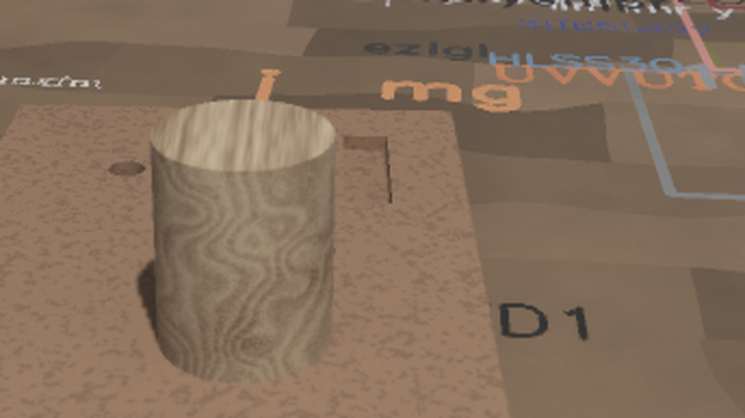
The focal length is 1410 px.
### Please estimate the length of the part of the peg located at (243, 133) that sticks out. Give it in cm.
4.6 centimetres

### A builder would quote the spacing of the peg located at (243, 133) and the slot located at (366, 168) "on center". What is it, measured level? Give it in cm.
9.1 centimetres

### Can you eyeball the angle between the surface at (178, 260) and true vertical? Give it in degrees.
0 deg

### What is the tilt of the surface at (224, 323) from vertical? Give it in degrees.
0 deg

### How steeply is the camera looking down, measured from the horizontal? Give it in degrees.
26 deg

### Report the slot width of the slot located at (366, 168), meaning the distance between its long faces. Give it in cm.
1.2 centimetres

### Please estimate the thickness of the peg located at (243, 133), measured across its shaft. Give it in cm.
3.7 centimetres

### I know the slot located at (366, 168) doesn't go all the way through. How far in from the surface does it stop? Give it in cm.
0.4 centimetres

